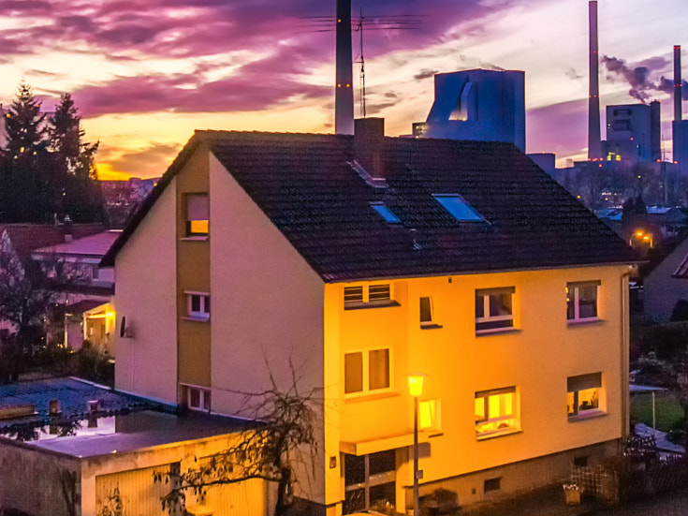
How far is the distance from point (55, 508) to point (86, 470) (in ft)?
5.43

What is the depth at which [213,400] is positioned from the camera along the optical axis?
3019 cm

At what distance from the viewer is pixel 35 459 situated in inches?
1004

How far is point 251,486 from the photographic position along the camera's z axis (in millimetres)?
27120

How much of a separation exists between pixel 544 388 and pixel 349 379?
6.84m

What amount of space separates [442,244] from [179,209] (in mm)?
7360

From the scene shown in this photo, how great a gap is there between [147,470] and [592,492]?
1195cm

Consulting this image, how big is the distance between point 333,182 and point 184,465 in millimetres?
8724

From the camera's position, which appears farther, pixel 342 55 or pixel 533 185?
pixel 342 55

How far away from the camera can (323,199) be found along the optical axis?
2929 cm

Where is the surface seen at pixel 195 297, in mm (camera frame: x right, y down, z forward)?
(-4025, 998, 30925)

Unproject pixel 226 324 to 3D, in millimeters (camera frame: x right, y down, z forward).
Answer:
(-3035, 1652, 29553)

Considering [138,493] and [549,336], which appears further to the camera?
[549,336]

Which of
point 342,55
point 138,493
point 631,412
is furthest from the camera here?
point 342,55

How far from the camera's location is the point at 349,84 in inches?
3087

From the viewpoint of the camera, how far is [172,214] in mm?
31278

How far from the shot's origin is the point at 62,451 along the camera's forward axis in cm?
2494

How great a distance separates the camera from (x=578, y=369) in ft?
106

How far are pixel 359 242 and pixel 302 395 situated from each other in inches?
158

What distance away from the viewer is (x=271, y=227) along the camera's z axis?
27.9 metres

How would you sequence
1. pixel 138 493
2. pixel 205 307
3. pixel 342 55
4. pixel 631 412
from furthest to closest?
1. pixel 342 55
2. pixel 631 412
3. pixel 205 307
4. pixel 138 493

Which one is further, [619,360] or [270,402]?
[619,360]

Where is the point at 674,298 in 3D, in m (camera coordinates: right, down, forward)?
(17.54, 2.06, 59.16)
